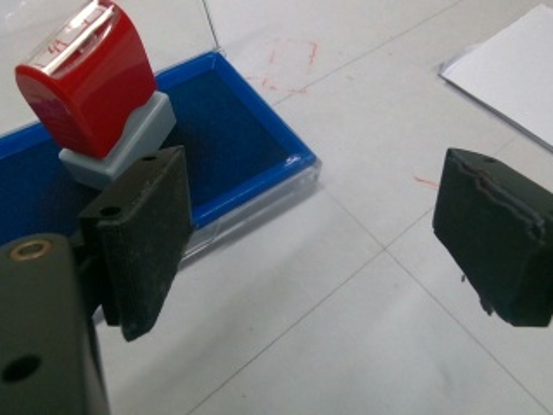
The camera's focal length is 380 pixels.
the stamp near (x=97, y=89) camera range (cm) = 12.0
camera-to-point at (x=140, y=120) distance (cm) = 14.5
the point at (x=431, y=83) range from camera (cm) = 20.3
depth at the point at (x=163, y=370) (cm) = 13.0
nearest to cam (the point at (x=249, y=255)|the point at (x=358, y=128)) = point at (x=249, y=255)
